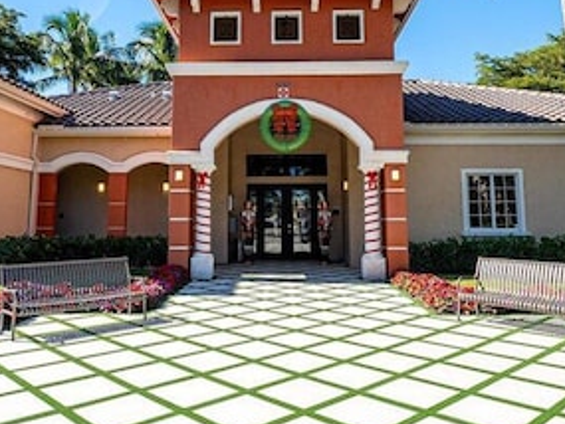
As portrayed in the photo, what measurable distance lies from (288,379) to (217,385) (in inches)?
32.1

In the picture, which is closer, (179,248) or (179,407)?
(179,407)

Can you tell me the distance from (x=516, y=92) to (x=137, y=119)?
13.3m

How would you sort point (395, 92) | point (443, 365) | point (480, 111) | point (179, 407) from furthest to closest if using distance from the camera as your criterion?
point (480, 111), point (395, 92), point (443, 365), point (179, 407)

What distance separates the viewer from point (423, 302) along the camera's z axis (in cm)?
1061

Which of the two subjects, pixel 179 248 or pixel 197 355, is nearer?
pixel 197 355

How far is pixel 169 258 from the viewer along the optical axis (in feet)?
44.2

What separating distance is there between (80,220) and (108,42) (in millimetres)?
18290

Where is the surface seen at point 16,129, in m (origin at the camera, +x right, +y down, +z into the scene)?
(-7.37, -2.32, 14.42)

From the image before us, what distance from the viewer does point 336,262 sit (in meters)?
17.2

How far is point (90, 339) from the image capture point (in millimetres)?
7996

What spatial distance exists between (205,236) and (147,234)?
162 inches

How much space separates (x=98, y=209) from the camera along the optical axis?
56.9 feet

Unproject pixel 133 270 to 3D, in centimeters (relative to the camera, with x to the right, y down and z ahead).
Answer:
(-400, 148, 1452)

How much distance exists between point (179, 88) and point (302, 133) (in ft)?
11.0

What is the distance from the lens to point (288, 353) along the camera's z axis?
7402mm

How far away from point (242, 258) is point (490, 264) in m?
8.86

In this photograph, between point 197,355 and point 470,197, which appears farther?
point 470,197

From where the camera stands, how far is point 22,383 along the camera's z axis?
6159mm

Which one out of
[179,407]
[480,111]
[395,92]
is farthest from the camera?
[480,111]

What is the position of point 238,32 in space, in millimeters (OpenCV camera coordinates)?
(-1159, -4735, 13472)

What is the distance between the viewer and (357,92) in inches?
529

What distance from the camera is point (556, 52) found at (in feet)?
99.0
